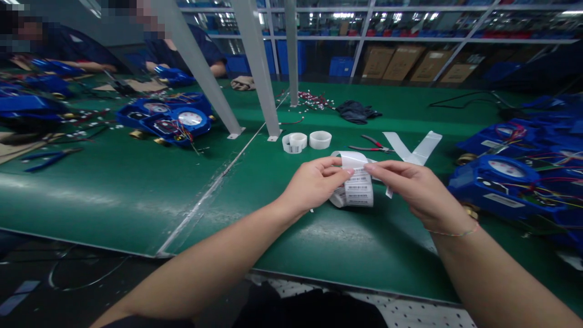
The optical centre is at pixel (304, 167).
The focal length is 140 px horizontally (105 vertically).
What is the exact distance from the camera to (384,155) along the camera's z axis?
0.42m

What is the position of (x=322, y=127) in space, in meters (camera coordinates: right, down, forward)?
(0.068, -0.202, 0.541)

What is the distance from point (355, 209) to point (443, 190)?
0.493ft

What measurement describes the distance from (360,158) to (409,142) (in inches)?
14.12

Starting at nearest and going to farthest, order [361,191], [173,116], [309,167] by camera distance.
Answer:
[309,167] → [361,191] → [173,116]

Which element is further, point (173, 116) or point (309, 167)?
point (173, 116)

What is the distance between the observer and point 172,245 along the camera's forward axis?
9.73 inches

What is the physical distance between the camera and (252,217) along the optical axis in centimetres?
19.2

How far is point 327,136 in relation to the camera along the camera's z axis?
1.389ft

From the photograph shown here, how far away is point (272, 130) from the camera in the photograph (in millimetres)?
456

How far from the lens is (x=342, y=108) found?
604mm

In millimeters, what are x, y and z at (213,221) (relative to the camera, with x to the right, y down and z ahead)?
(-176, 140, 274)

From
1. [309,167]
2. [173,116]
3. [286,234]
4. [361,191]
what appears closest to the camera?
[309,167]

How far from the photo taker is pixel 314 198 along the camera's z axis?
18.5 centimetres

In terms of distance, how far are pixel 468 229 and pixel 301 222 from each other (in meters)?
0.23

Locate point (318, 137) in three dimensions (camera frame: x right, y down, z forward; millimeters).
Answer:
(42, -116, 422)

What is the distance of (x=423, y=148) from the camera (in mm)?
444

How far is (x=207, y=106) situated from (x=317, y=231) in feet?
2.03

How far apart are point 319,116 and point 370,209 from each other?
50.2cm

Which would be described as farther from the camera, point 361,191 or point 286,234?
point 286,234

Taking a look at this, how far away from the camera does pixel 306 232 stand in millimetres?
260

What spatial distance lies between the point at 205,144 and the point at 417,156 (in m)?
0.66

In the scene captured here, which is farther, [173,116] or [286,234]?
[173,116]
